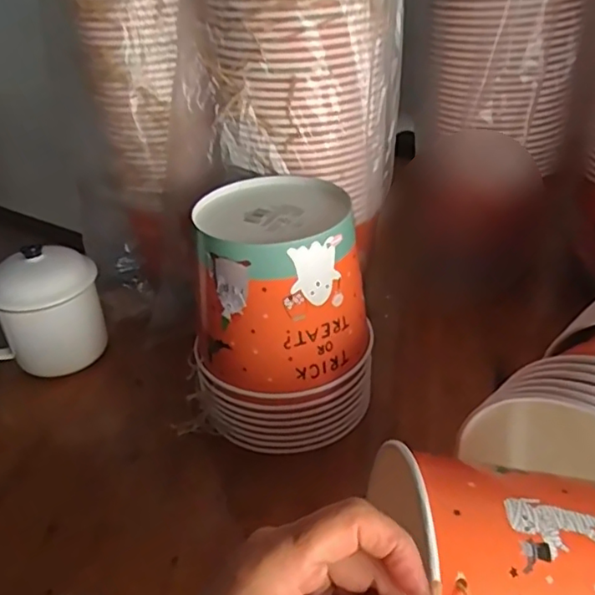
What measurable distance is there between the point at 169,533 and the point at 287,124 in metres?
0.368

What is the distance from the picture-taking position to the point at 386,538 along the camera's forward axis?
0.761ft

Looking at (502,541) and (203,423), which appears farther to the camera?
(203,423)

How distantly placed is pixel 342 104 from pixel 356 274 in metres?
0.160

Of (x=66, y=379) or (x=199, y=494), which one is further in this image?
(x=66, y=379)

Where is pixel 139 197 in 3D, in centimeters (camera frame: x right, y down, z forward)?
(-17.2, -10.8, 64.2)

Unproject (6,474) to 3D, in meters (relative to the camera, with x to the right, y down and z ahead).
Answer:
(-0.258, 0.157, 0.517)

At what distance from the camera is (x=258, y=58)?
0.514m

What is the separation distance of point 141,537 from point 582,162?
592 millimetres

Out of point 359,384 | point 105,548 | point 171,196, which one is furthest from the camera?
point 171,196

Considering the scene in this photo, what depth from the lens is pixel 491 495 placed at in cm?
29.8

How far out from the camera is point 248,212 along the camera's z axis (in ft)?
1.620

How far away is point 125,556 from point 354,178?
39.4cm

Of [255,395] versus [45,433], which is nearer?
[255,395]

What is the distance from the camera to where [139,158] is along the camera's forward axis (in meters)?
0.625

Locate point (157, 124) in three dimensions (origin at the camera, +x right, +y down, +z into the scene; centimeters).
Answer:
(-14.3, -17.7, 60.7)

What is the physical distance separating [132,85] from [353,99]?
0.216 m

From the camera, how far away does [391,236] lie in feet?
2.454

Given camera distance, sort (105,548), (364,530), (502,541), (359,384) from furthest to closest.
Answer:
(359,384) > (105,548) > (502,541) > (364,530)

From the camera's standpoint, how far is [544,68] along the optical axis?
606 millimetres

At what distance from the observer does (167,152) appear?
61.8 cm

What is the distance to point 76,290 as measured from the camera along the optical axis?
586 millimetres

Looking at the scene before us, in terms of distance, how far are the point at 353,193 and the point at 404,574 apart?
1.379 feet
